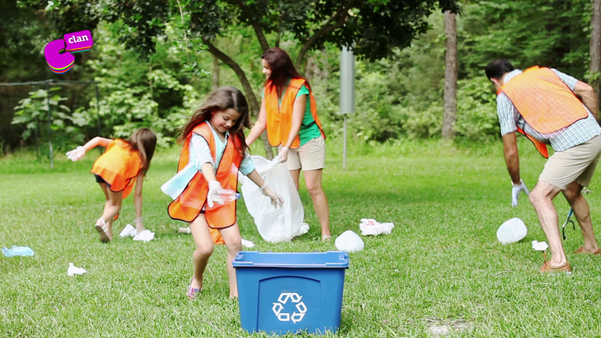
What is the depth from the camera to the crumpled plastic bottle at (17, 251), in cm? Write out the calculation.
Opposite edges: (1, 251), (32, 250)
Physical size across the view: about 28.0 cm
Size in pixels = sqrt((32 - 1)^2 + (251 - 250)^2) = 31 px
Focal length: about 610 px
Distance = focal length * physical size / size in pixels = 610 * 28.0 / 31 = 551.0 cm
